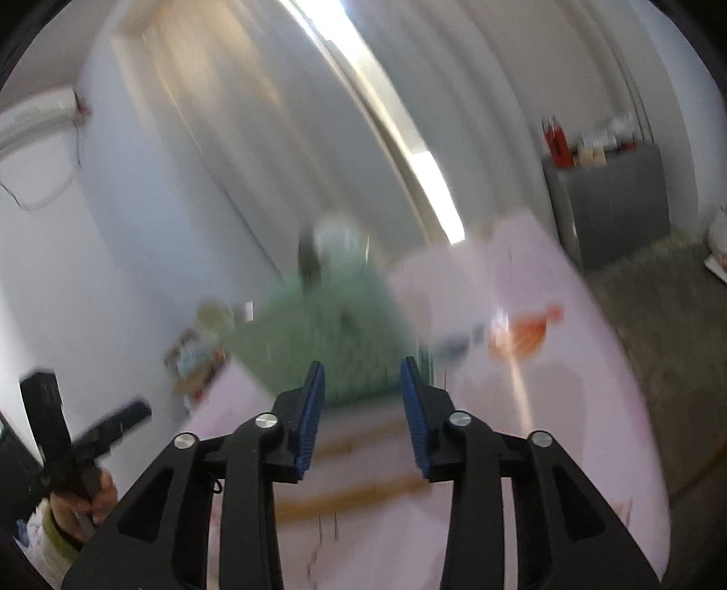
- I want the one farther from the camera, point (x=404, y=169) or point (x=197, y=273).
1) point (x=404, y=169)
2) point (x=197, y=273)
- 2)
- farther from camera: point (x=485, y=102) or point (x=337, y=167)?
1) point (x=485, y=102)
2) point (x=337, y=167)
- 2)
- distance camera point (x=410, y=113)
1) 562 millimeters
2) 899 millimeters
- 2)
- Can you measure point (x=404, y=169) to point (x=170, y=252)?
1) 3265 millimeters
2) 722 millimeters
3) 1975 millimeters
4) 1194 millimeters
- 4)
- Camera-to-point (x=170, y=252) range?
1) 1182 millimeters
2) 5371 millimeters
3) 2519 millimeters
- 1)
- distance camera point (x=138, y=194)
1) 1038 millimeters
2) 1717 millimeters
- 1)
